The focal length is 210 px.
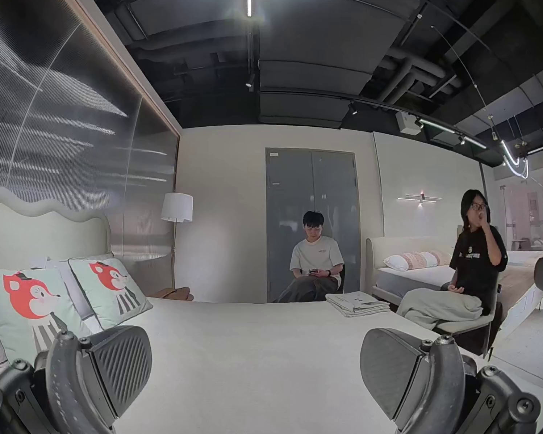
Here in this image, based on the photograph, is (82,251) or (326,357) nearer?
(326,357)

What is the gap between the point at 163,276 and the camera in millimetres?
2329

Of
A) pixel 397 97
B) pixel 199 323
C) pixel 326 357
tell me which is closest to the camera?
pixel 326 357

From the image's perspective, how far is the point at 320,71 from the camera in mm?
1942

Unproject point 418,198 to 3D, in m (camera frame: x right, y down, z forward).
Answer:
(2.632, -0.376, 3.087)

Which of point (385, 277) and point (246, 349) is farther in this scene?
point (385, 277)

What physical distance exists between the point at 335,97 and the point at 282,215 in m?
1.814

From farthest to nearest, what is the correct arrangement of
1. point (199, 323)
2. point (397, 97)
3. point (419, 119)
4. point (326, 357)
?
1. point (397, 97)
2. point (419, 119)
3. point (199, 323)
4. point (326, 357)

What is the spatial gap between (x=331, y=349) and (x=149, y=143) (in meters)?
2.628

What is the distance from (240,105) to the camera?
3.128 m

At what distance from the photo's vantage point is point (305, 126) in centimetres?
313.7

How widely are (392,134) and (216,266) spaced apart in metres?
3.803

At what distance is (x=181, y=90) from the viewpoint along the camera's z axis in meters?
3.145

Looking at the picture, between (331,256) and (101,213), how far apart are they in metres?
2.029

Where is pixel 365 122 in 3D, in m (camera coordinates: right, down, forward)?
(1.691, -1.709, 3.246)

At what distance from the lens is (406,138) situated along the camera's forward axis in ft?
10.727

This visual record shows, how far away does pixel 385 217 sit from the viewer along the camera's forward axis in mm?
3024

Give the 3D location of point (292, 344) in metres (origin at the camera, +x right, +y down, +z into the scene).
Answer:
(0.088, 0.499, 0.705)

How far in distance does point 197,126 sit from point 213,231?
1.782 meters

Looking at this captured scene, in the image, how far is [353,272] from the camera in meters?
2.921

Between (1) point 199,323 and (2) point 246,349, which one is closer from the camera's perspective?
(2) point 246,349

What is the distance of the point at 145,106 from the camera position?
74.42 inches

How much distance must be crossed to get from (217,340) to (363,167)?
3.232m
